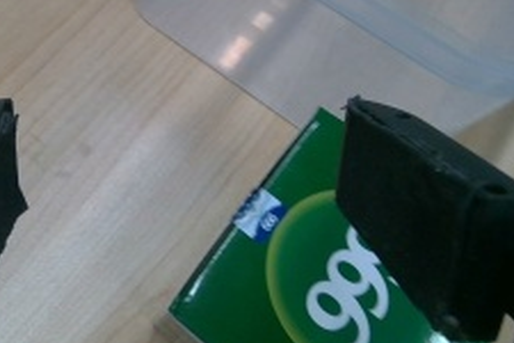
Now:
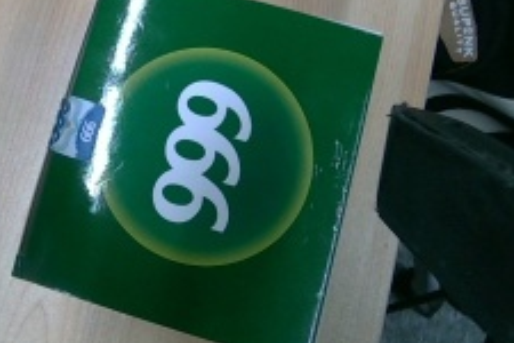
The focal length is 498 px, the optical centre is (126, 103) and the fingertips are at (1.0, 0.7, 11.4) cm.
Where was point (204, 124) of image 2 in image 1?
[365, 257]
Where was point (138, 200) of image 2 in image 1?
[294, 294]
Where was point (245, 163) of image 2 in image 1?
[392, 304]
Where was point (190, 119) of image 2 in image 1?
[354, 248]
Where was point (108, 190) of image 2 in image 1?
[271, 276]
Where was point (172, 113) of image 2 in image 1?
[341, 236]
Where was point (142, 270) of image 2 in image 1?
out of view
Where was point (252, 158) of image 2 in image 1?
[399, 303]
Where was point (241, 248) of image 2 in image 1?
out of view
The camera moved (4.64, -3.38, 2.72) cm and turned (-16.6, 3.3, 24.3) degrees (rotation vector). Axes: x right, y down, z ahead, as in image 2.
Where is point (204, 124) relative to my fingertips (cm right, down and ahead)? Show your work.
Same point in image 1: (365, 257)
Lens distortion: small
With the camera's turn undone = (365, 257) rotated by (16.6, -3.3, -24.3) degrees = (338, 10)
Disparity in x = 338 - 204 = 134 px
Pixels from centre = 338 - 126 = 212 px
Depth = (focal length * move right - pixels from centre * move ahead) / disparity = (498 * 4.64 - 212 * 2.72) / 134 = (2310.72 - 576.64) / 134 = 1734.08 / 134 = 12.9 cm
Right of the camera = (x - centre x) * depth / focal length = (204 - 126) * 12.9 / 498 = 2.0 cm
Down from the camera = (y - centre y) * depth / focal length = (124 - 103) * 12.9 / 498 = 0.5 cm
Offset = (right, down, depth) - fingertips = (2.0, 0.5, 12.9) - (1.0, 0.7, 11.4) = (1.0, -0.2, 1.5) cm
If I closed now, would that point be between the fingertips? no
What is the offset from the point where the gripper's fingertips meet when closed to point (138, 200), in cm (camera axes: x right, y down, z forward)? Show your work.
Same point in image 1: (294, 294)
Lens distortion: small
With the camera's turn undone = (294, 294) rotated by (16.6, -3.3, -24.3) degrees = (287, 70)
Disparity in x = 287 - 138 = 149 px
Pixels from centre = 287 - 126 = 161 px
Depth = (focal length * move right - pixels from centre * move ahead) / disparity = (498 * 4.64 - 161 * 2.72) / 149 = (2310.72 - 437.92) / 149 = 1872.8 / 149 = 12.6 cm
Right of the camera = (x - centre x) * depth / focal length = (138 - 126) * 12.6 / 498 = 0.3 cm
Down from the camera = (y - centre y) * depth / focal length = (200 - 103) * 12.6 / 498 = 2.5 cm
Offset = (right, down, depth) - fingertips = (0.3, 2.5, 12.6) - (1.0, 0.7, 11.4) = (-0.7, 1.8, 1.2) cm
If I closed now, would that point be between the fingertips? no
